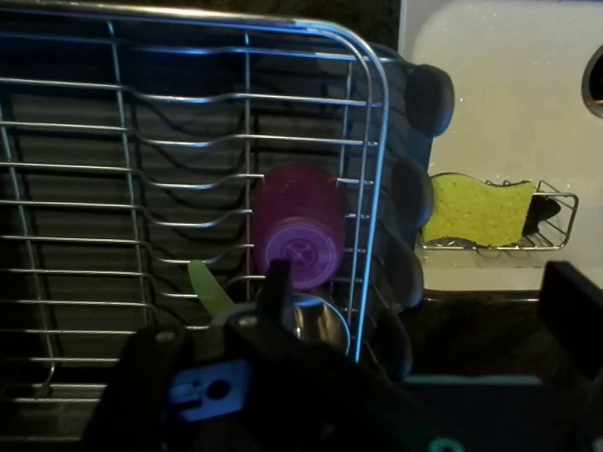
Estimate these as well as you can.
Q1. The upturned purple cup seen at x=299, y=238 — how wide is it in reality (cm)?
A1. 6.5 cm

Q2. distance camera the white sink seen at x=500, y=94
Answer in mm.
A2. 622 mm

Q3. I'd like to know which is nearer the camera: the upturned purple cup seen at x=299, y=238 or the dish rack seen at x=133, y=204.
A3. the upturned purple cup

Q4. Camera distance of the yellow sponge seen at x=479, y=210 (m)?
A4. 0.500 m

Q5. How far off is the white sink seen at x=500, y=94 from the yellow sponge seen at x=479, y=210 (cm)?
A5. 21.4 cm

